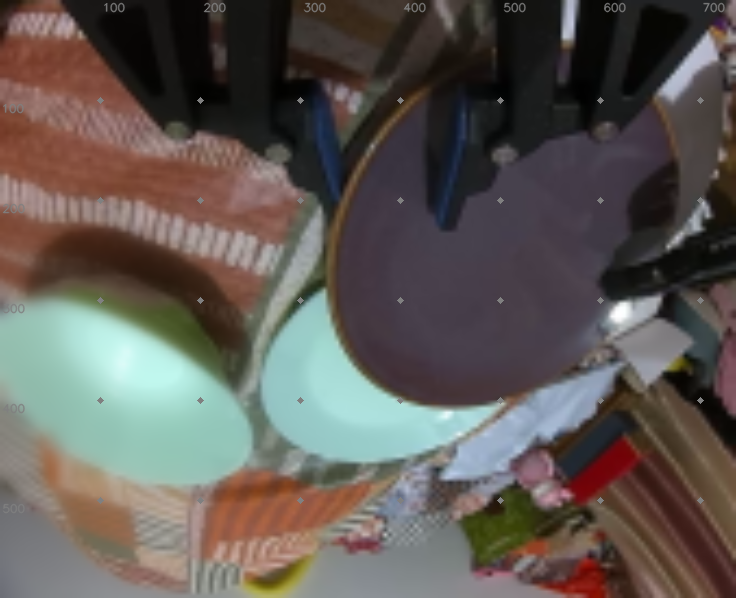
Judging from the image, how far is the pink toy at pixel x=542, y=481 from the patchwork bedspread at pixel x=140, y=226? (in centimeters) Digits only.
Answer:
103.1
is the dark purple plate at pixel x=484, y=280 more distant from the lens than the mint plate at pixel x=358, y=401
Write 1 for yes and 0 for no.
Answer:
0
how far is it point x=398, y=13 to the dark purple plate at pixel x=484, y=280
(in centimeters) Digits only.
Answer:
12.4
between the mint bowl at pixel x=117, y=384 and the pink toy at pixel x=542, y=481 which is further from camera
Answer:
pink toy
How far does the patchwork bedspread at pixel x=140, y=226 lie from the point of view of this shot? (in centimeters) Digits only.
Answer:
11.2
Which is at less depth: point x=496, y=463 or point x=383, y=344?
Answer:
point x=383, y=344
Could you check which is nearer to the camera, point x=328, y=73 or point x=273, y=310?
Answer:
point x=328, y=73
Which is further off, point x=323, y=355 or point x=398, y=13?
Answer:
point x=323, y=355
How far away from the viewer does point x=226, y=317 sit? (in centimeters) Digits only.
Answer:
15.2
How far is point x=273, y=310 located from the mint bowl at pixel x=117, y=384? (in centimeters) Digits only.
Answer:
11.6
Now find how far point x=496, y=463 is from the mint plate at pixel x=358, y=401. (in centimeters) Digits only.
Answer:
70.7
